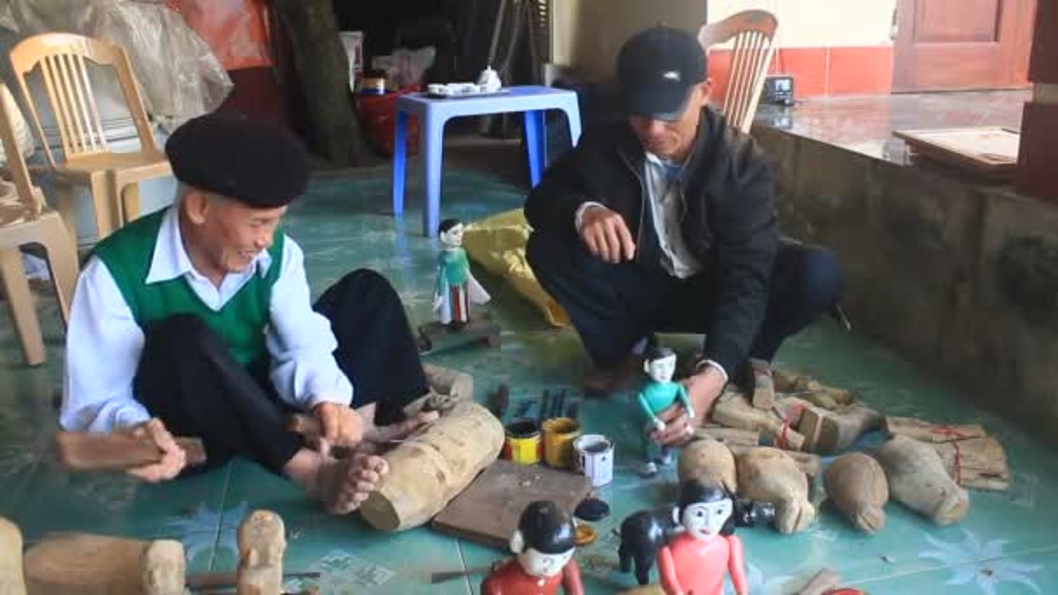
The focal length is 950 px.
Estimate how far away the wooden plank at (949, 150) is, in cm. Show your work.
Opposite edges: (893, 134), (1020, 134)
Real size ≈ 29.0 cm
Size in pixels = 1020 - 893 = 127 px
Depth = focal length · real size / size in pixels = 950 · 29.0 / 127 = 216.9 cm
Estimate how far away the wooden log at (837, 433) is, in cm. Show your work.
Opposite edges: (798, 430), (888, 429)
Real size ≈ 17.0 cm
Size in pixels = √((888 - 798)² + (430 - 429)²) = 90 px
Depth = focal length · real size / size in pixels = 950 · 17.0 / 90 = 179.4 cm
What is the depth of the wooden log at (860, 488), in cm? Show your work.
Opposite edges: (858, 451), (858, 529)
Real size ≈ 12.7 cm
Size in pixels = 529 - 451 = 78 px
Depth = focal length · real size / size in pixels = 950 · 12.7 / 78 = 154.7 cm
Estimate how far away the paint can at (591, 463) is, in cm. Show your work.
Opposite edges: (594, 433), (594, 487)
Real size ≈ 9.5 cm
Size in pixels = 487 - 433 = 54 px
Depth = focal length · real size / size in pixels = 950 · 9.5 / 54 = 167.1 cm
